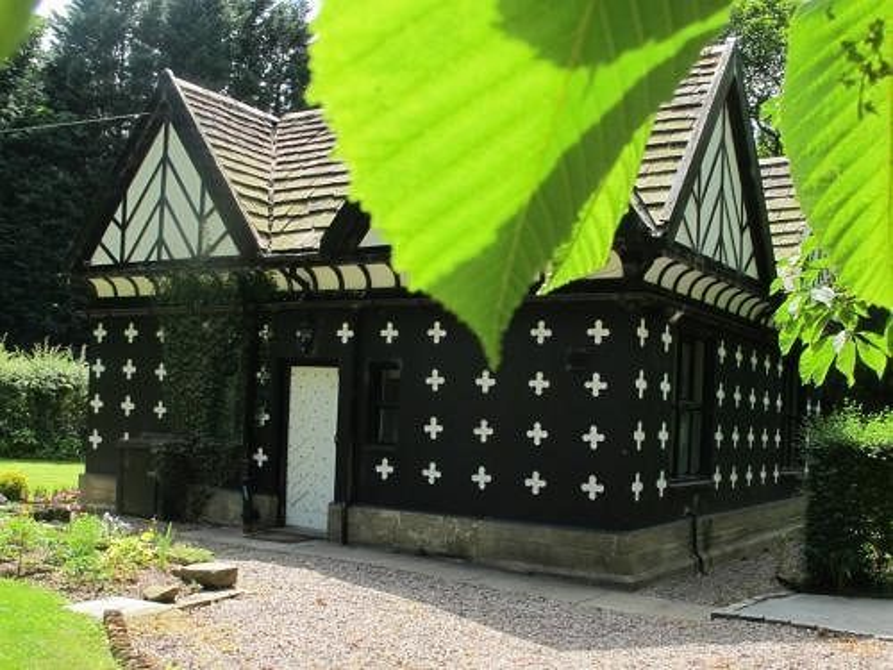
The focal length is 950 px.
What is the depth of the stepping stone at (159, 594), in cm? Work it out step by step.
Edges: (142, 595), (179, 592)
Physical size ≈ 30.6 cm
Apparent size = √((179 − 142)² + (595 − 592)²) = 37 px
Depth = focal length × physical size / apparent size = 950 × 30.6 / 37 = 785.7 cm
